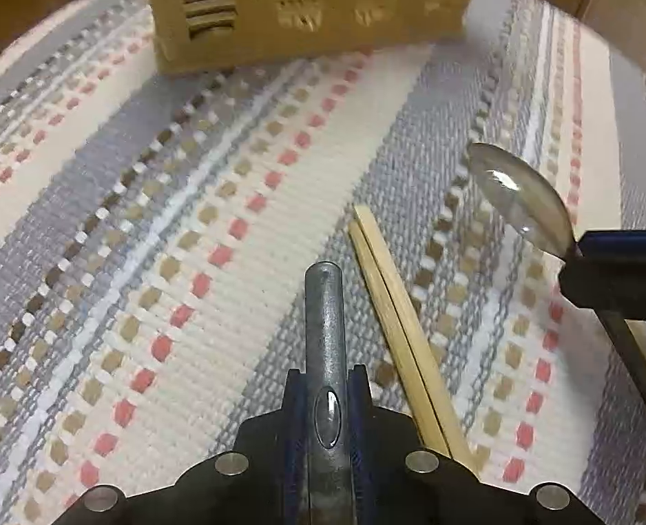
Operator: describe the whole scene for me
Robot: A black gripper at the bottom of the view has a grey metal rod-like handle between its fingers. Below it is a woven cloth with grey, cream, red and brown stripes, with a pair of wooden sticks and a metal spoon nearby. Part of a tan container with cut-out openings shows at the top, and a black and blue object covers part of the spoon on the right.
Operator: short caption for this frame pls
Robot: Gripper working over a striped tabletop
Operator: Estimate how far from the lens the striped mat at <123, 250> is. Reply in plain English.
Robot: The camera sees the striped mat at <123, 250> at a depth of 15.1 cm.
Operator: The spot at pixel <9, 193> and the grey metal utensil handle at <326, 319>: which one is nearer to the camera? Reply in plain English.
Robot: In this photo, of the spot at pixel <9, 193> and the grey metal utensil handle at <326, 319>, the one closer to the camera is the grey metal utensil handle at <326, 319>.
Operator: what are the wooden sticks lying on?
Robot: They're lying on the striped woven cloth.
